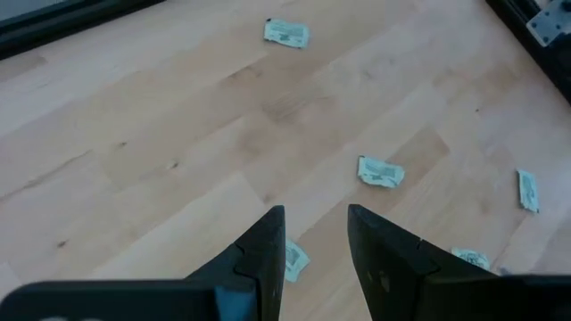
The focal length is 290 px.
Q: Robot, how far forward along the gripper's axis is the sachet at (x=293, y=259) from your fingertips, in inches?
A: 5.4 inches
Q: Exercise: find the lateral displacement from the fingertips to the sachet at (x=293, y=259). (Unit: inches)
A: 0.2 inches left
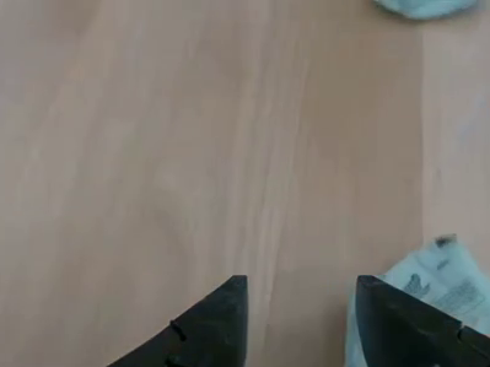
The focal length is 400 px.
Q: Robot, how far forward along the gripper's axis is the pale green sachet at (x=435, y=292) from your fingertips, in inches?
A: 0.6 inches
Q: Exercise: find the lateral displacement from the fingertips to the pale green sachet at (x=435, y=292). (Unit: inches)
A: 1.7 inches right
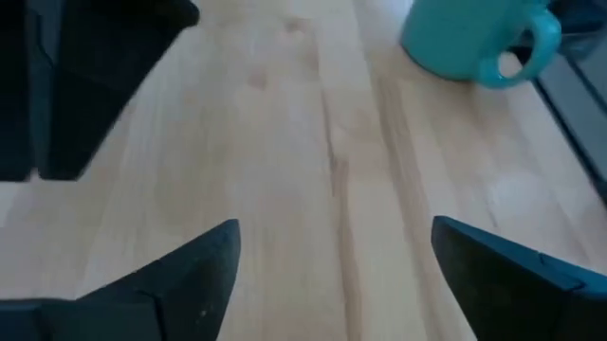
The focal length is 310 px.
Q: Robot, how far forward along the gripper's axis is the teal mug at (x=470, y=38) from your fingertips, in inches?
A: 7.2 inches
Q: Exercise: find the lateral displacement from the fingertips to the teal mug at (x=470, y=38). (Unit: inches)
A: 5.0 inches right
